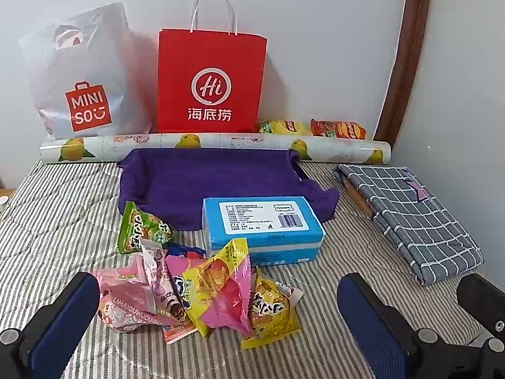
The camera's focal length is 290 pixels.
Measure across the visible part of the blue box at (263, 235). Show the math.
True size ≈ 9.6 cm
Edges: (262, 197), (264, 265)
Size in the image = √((264 − 262)² + (265 − 197)²) = 68 px
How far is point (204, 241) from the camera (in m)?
0.412
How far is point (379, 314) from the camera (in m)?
0.076
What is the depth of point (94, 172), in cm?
55.4
